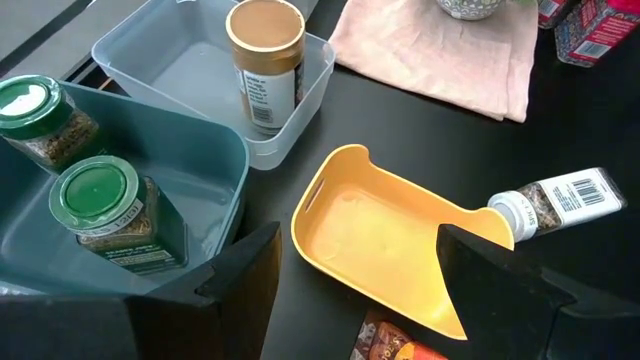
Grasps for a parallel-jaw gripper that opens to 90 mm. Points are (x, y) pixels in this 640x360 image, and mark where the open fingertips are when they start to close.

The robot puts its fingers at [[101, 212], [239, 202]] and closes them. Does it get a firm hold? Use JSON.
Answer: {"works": false, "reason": "finger_hits_object"}

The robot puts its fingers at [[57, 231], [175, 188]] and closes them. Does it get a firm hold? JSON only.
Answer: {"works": true}

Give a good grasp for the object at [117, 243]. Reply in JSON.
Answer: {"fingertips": [[65, 230], [171, 196]]}

